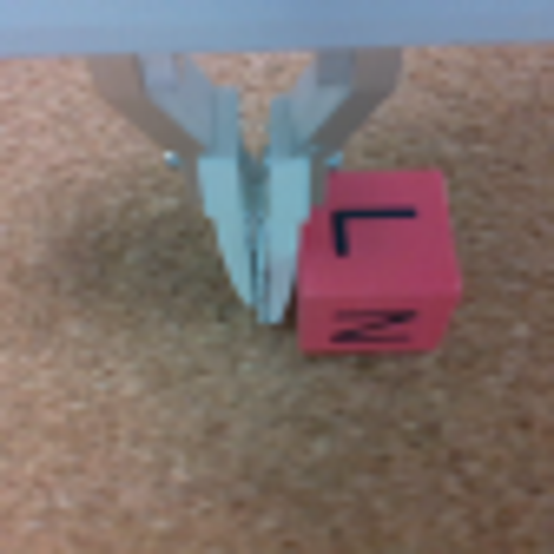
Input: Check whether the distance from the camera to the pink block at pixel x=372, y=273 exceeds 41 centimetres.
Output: Nope
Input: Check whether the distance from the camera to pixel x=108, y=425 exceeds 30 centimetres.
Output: Nope
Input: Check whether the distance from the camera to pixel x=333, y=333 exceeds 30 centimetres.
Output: Nope
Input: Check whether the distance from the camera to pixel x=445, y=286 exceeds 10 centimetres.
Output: Yep
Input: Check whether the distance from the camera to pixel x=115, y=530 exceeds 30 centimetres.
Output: Nope
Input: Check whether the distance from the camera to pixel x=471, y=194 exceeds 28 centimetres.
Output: Nope
